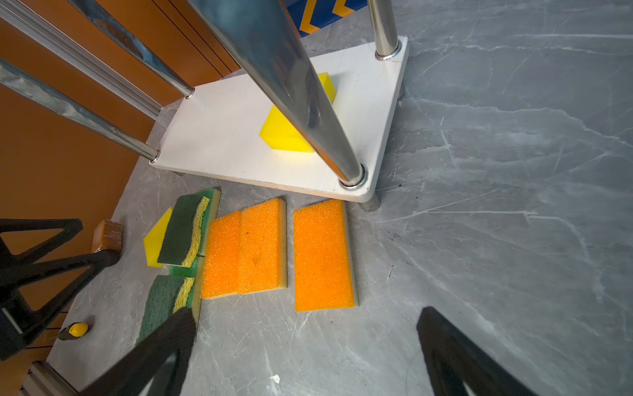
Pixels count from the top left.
Of the pair pixel x=184, y=107 and pixel x=460, y=221, the one farther out is pixel x=184, y=107.
Of the pair pixel x=572, y=222 and pixel x=411, y=166, the one farther out is pixel x=411, y=166.
Of the pair pixel x=239, y=47 and pixel x=77, y=23, the one farther out is pixel x=77, y=23.
From where the picture was taken, pixel x=190, y=39 is about fifty-eight centimetres away.
